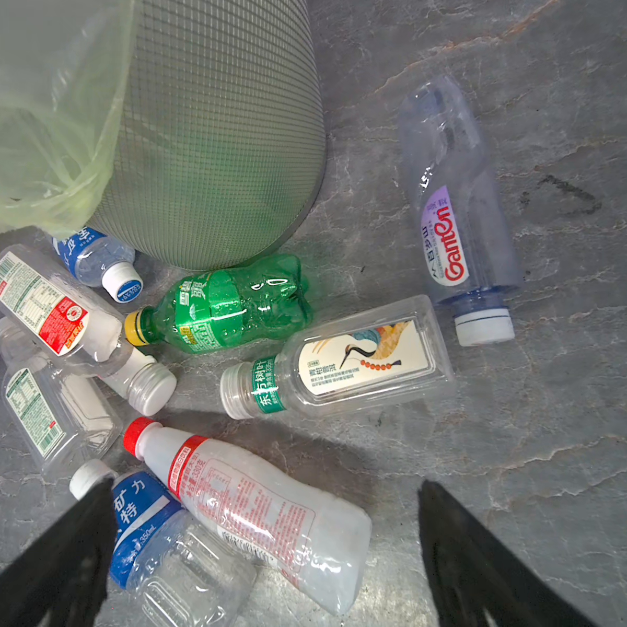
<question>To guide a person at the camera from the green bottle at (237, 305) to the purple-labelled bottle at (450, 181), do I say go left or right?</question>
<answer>right</answer>
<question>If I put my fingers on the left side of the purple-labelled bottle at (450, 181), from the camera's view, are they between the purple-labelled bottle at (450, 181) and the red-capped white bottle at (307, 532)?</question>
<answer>yes</answer>
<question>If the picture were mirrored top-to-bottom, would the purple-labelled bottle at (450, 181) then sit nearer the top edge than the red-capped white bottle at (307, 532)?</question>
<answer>no</answer>
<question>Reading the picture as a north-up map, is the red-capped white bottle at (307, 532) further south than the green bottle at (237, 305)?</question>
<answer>yes</answer>
